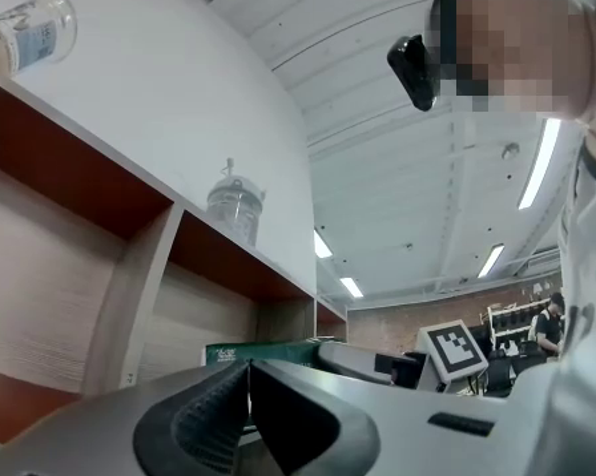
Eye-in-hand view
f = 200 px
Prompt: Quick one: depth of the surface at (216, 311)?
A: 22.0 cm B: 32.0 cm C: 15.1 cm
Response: B

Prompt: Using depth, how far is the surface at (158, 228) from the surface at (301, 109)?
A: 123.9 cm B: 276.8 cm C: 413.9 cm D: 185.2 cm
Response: D

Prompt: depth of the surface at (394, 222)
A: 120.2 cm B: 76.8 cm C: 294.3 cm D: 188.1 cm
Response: C

